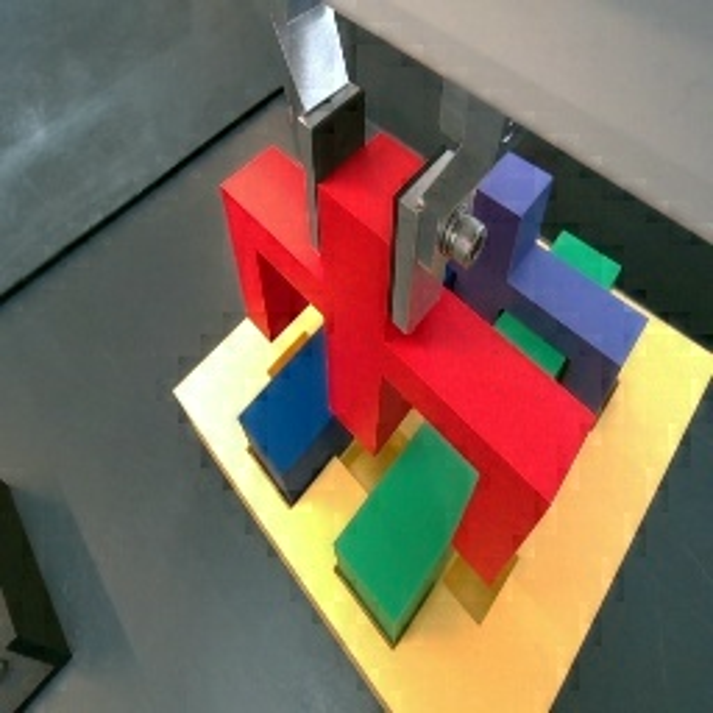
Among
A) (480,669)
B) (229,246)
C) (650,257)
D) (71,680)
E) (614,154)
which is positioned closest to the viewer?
(614,154)

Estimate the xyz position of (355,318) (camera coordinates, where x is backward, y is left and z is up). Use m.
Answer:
(-0.154, -0.002, 0.010)

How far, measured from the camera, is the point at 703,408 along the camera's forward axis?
0.29m

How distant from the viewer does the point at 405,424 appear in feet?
0.81

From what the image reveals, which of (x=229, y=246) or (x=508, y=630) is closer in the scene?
(x=508, y=630)

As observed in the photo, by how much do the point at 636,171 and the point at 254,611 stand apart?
258mm

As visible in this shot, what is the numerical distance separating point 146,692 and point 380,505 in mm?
167

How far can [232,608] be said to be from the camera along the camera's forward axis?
262mm

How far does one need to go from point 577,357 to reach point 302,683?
7.82 inches

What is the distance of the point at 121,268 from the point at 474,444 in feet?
1.23

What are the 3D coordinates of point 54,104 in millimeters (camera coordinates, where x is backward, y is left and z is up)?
(-410, 280, 180)

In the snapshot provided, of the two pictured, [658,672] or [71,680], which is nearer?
[658,672]

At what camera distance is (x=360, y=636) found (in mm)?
200

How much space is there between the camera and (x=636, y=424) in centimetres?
23.4

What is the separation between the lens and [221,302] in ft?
1.22

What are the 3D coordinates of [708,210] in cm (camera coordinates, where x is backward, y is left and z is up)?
(-6.1, -5.1, 1.6)

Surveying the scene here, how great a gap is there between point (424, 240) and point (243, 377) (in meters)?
0.18

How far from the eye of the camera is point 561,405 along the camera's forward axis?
5.40 inches

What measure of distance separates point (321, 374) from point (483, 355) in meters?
0.11

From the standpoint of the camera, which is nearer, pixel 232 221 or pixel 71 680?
pixel 232 221

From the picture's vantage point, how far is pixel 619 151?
65 mm

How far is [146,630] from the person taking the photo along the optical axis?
260 mm

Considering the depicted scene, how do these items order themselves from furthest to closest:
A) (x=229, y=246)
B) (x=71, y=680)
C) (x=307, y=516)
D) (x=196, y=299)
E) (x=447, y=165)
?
(x=229, y=246)
(x=196, y=299)
(x=71, y=680)
(x=307, y=516)
(x=447, y=165)
